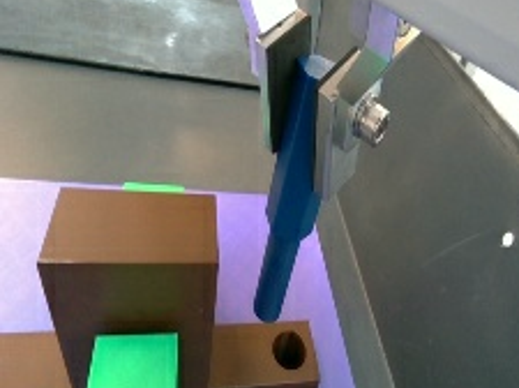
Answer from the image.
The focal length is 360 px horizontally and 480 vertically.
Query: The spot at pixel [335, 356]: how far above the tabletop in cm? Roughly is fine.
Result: 0 cm.
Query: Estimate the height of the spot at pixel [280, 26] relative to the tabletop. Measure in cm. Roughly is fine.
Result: 13 cm.
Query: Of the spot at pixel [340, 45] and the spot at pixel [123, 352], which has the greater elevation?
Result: The spot at pixel [123, 352].
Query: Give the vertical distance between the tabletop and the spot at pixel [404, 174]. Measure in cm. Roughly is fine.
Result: 2 cm.
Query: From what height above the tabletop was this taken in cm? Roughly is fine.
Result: 18 cm.
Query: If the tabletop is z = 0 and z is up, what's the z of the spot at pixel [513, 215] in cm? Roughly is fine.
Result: 7 cm.
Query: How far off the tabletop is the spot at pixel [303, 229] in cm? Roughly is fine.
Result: 7 cm.
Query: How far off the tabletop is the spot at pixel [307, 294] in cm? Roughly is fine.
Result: 0 cm.
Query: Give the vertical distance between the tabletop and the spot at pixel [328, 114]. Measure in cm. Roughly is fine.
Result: 12 cm.
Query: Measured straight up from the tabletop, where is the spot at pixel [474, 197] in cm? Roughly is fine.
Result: 5 cm.
